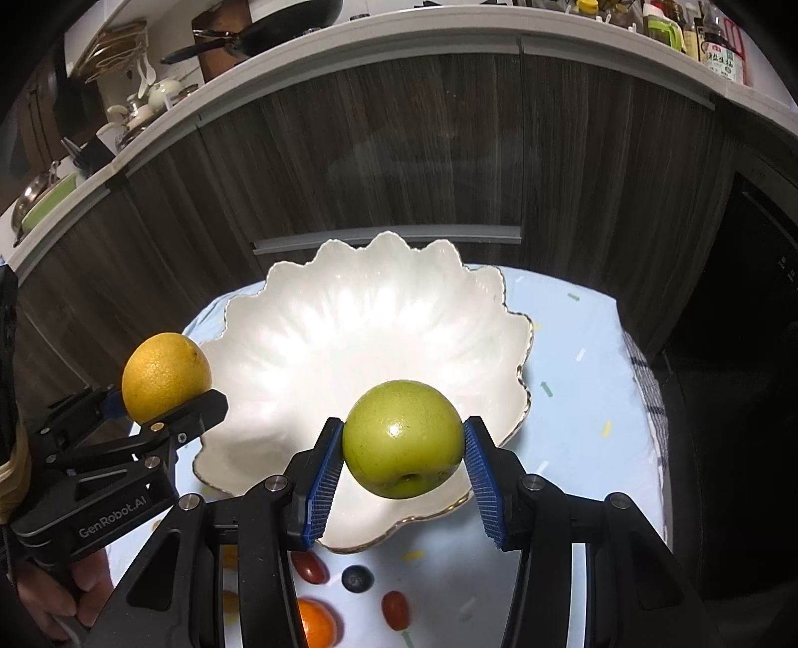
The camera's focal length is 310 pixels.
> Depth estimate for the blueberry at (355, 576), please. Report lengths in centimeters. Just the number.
16.3
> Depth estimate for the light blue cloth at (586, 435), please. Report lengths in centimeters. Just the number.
20.5
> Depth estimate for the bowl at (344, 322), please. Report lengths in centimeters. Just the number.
32.0
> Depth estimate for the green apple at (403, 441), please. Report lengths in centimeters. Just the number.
9.9
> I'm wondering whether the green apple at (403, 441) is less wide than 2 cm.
no
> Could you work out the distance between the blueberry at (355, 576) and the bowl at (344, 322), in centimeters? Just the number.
24.1
